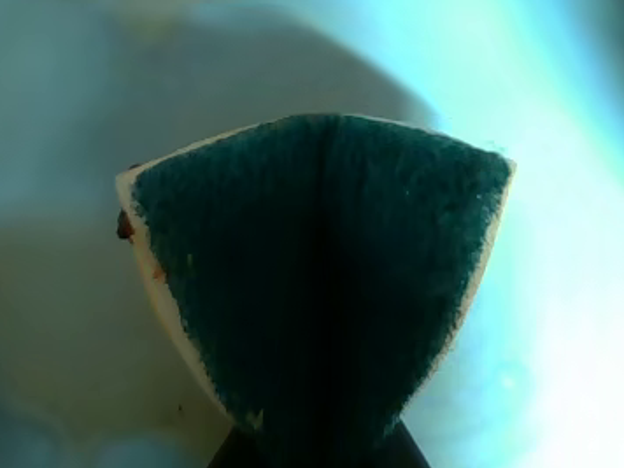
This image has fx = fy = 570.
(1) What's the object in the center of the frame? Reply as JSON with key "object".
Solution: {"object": "sponge"}
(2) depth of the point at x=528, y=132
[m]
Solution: 0.121 m
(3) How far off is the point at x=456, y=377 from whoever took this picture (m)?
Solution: 0.114 m
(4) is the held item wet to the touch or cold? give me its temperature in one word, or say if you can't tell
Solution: Unknown
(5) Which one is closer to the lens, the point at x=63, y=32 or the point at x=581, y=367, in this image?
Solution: the point at x=63, y=32
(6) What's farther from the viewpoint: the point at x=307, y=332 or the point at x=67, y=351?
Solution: the point at x=67, y=351
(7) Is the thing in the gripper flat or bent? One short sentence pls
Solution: It's bent, with a crease down the middle.
